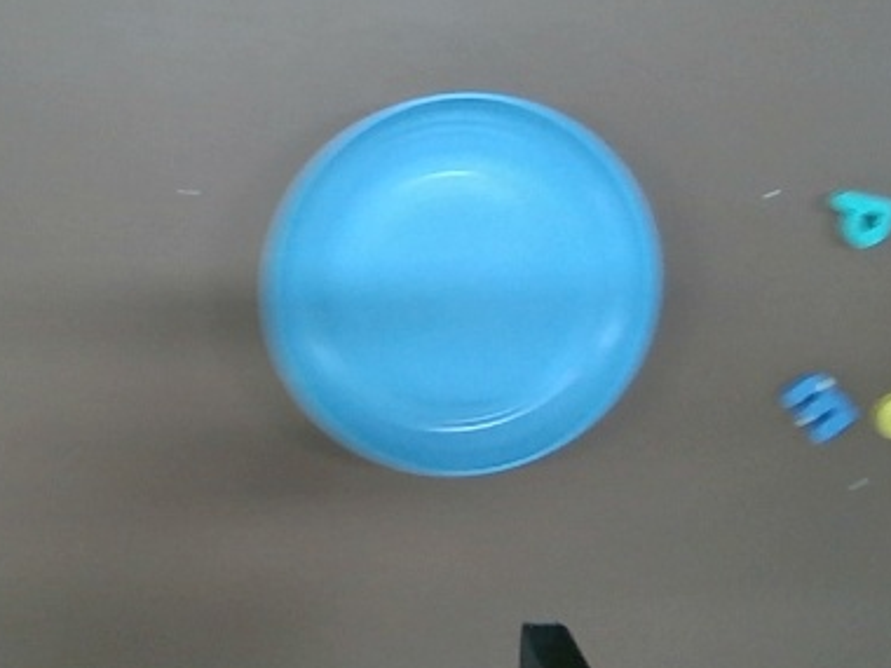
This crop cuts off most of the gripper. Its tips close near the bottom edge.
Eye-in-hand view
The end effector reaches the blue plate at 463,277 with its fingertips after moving 8.9 cm to the right, 4.7 cm up and 31.9 cm forward.
